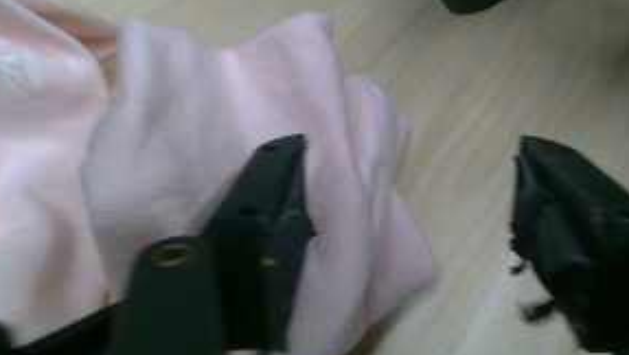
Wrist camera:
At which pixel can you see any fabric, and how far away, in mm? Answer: [237, 150], 96 mm
